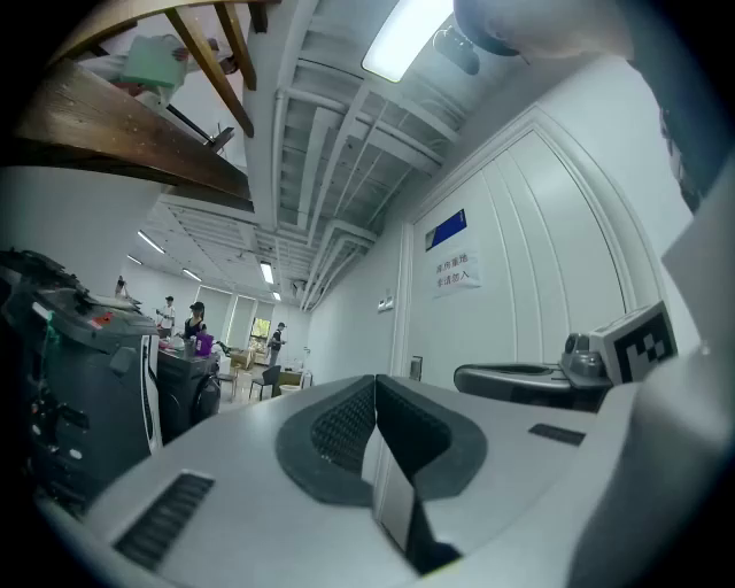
Query: Find the distance between the lock plate at (417,369) and the camera.
Result: 78.9 cm
Query: Find the distance between pixel (287,385) and the camera.
Result: 303.1 cm
Query: Find the distance between pixel (364,196) and the camera.
Result: 162.1 cm
Query: Find the distance between pixel (422,206) and the camera.
Result: 103.5 cm
Query: Find the distance between pixel (490,323) and the camera.
Result: 53.0 cm
Query: Find the distance between pixel (438,244) and the camera.
Result: 88.0 cm
